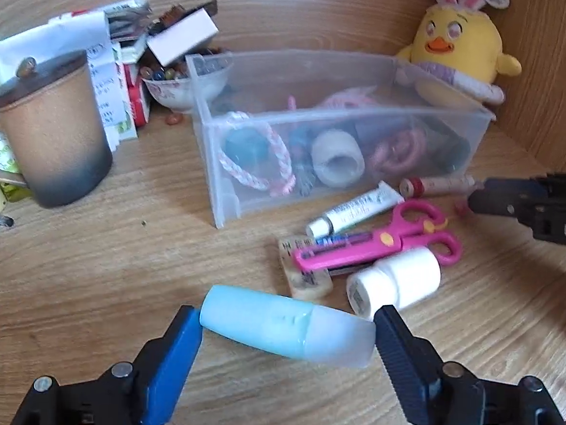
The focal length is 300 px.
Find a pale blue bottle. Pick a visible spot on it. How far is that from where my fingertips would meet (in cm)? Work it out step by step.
Where the fingertips would meet: at (288, 311), depth ≈ 13.1 cm
Pale blue bottle: at (286, 331), depth ≈ 10.8 cm
Forward = object depth − fingertip depth = 10.8 − 13.1 = -2.3 cm
Right of the fingertips ≈ 0.0 cm
Down from the fingertips ≈ 0.2 cm
Total distance = √(forward² + right² + down²) = √((-2.3)² + 0.0² + 0.2²) = 2.3 cm
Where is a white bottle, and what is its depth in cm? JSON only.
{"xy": [395, 287], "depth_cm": 14.4}
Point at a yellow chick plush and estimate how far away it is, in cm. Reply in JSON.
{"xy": [458, 52], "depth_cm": 29.8}
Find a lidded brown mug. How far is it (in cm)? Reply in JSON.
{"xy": [52, 134], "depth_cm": 15.6}
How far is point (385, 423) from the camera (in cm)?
11.6
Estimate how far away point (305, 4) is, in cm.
32.0
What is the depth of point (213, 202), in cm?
18.0
